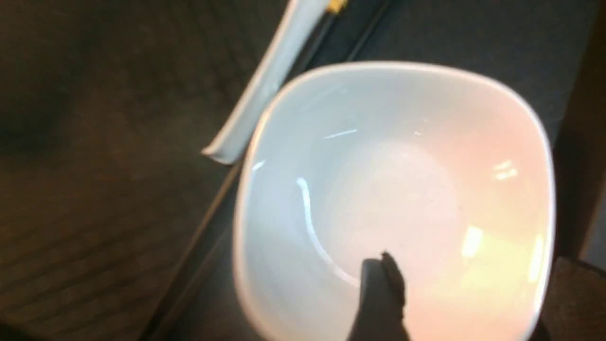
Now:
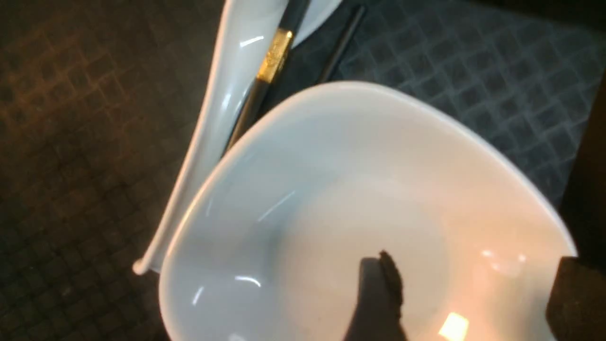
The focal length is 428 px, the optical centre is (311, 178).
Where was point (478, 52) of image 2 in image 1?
[493, 29]
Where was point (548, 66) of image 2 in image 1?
[544, 47]
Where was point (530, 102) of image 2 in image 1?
[529, 70]
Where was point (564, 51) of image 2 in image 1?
[557, 38]
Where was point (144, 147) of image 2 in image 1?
[223, 62]
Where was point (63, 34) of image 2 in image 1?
out of view
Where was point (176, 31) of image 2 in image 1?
out of view
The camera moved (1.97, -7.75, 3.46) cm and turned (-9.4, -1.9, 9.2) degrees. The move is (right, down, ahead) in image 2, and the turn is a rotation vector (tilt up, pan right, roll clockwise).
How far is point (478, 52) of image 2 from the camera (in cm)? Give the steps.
Match in image 1: (493, 29)
Lens distortion: small
With the camera's turn undone = (493, 29) rotated by (9.4, 1.9, -9.2) degrees = (491, -90)
Shift in y = -90 − 52 = -142 px
Pixels from centre = -90 − 178 = -268 px
Depth = (focal length × move down − pixels from centre × move ahead) / shift = (428 × (-7.75) − (-268) × 3.46) / (-142) = (-3317 − (-927.28)) / (-142) = -2389.72 / (-142) = 16.8 cm
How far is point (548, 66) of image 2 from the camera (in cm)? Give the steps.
Match in image 1: (544, 47)
Lens distortion: small
With the camera's turn undone = (544, 47) rotated by (9.4, 1.9, -9.2) degrees = (549, -79)
Shift in y = -79 − 66 = -145 px
Pixels from centre = -79 − 178 = -257 px
Depth = (focal length × move down − pixels from centre × move ahead) / shift = (428 × (-7.75) − (-257) × 3.46) / (-145) = (-3317 − (-889.22)) / (-145) = -2427.78 / (-145) = 16.7 cm
